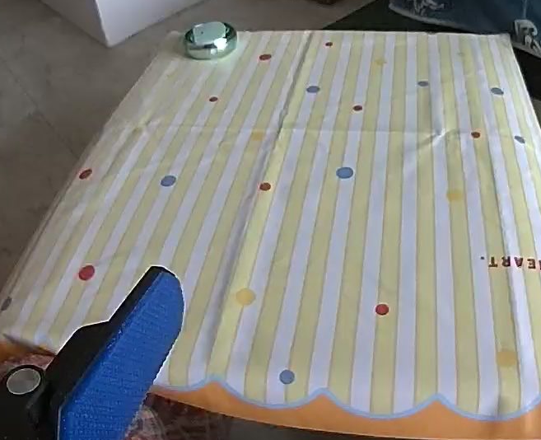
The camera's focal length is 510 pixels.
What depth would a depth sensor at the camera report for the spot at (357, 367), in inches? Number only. 12
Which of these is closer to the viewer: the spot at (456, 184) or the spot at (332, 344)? spot at (332, 344)
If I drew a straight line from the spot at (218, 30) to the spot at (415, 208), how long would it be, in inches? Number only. 14
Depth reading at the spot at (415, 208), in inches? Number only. 15
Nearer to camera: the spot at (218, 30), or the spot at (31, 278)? spot at (31, 278)
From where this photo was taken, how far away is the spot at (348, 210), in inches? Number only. 16
